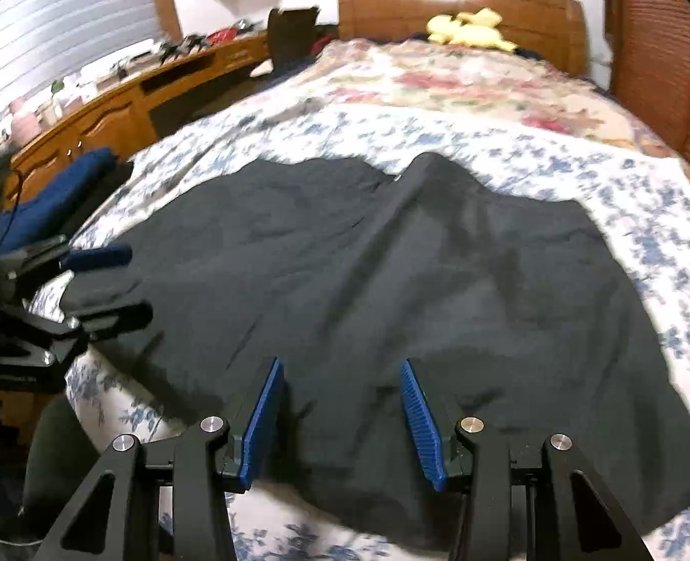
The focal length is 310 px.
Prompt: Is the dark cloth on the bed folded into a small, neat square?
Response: No, it's spread out.

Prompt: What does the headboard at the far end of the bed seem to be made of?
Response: Wood

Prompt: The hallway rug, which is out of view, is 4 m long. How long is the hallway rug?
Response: 4 m

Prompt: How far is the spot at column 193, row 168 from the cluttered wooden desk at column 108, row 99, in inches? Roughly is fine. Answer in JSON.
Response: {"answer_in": 33}

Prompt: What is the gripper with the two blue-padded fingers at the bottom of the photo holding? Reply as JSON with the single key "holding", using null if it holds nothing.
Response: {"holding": null}

